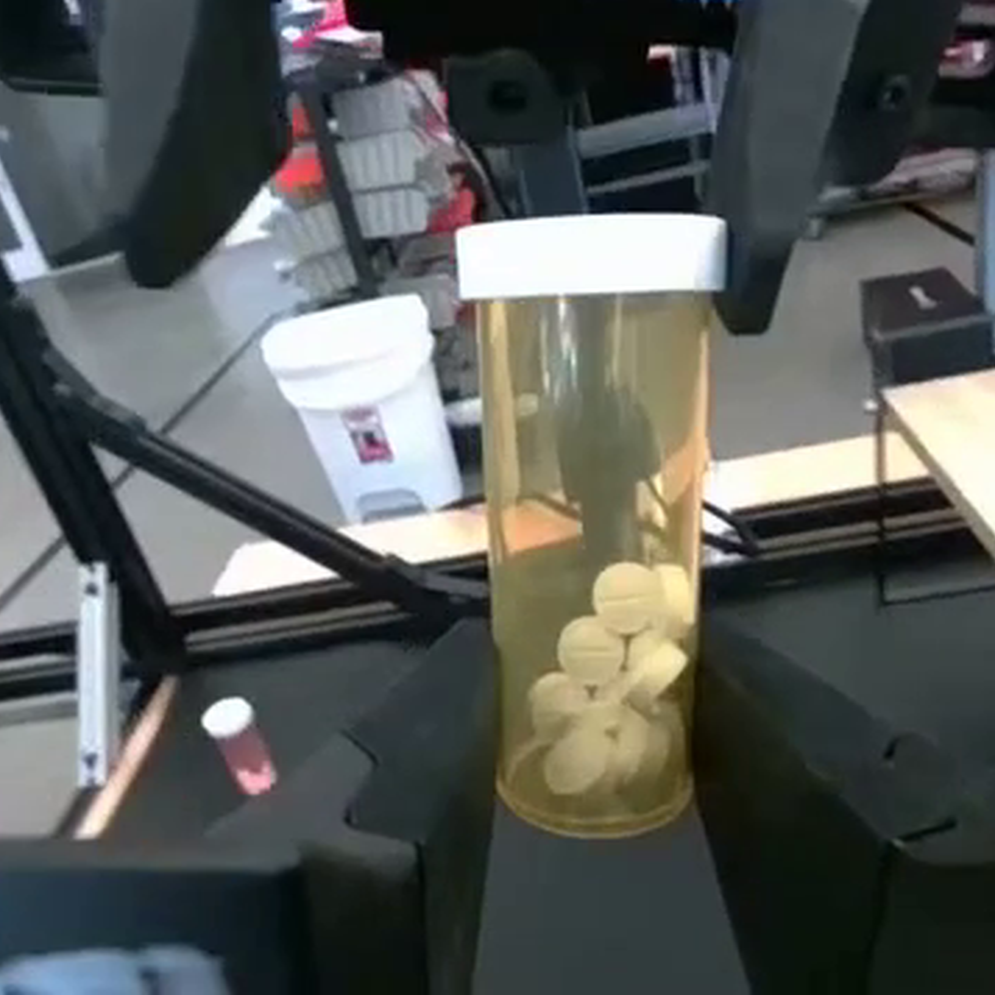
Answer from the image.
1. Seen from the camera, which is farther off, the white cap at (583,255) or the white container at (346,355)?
white container
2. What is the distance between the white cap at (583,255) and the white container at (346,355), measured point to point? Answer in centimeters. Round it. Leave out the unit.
233
